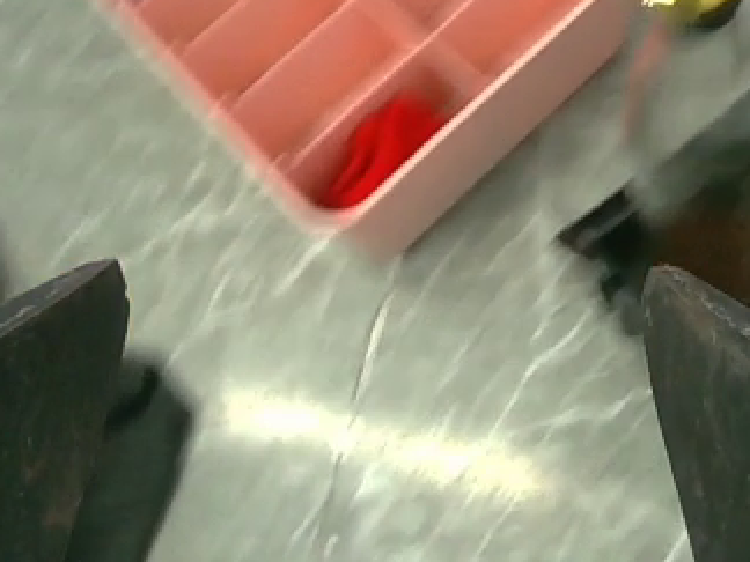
[request] How far do the arm's fingertips sit from the bottle located at 704,86?
[reply] Roughly 7.7 in
[request] Along the gripper's pointing direction, would the pink compartment tray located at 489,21 lie beyond a 10 in advance? True or false?
[reply] True
[request] Could you work out how far sideways the hand has to go to line up with the pink compartment tray?
[reply] Right 1.9 in
